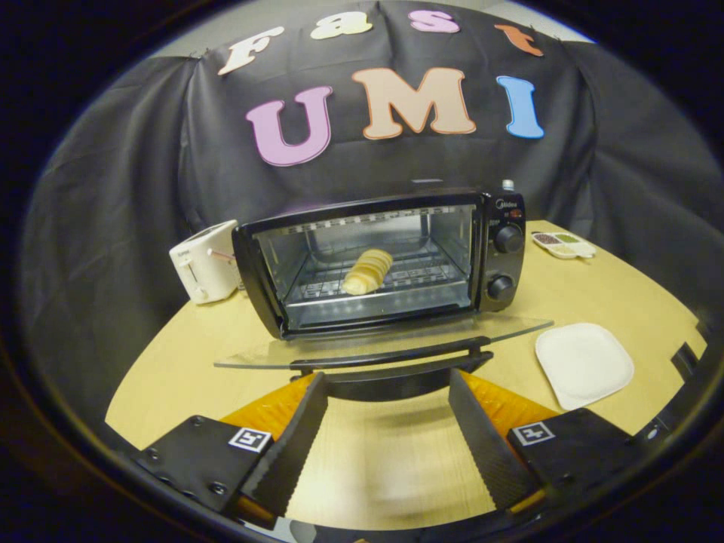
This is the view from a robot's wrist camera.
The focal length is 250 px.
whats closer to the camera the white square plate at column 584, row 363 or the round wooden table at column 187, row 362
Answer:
white square plate
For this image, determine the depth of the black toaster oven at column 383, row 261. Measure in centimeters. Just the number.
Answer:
34.1
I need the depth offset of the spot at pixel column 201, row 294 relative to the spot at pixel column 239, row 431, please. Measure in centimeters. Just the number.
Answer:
43.9
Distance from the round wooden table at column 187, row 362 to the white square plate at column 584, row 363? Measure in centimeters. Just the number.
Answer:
62.7
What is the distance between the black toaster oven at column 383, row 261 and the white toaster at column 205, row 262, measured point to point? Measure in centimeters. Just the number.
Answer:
40.0
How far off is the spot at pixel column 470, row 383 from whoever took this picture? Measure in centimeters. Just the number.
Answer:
11.2
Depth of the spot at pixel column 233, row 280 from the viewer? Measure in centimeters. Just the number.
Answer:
53.4
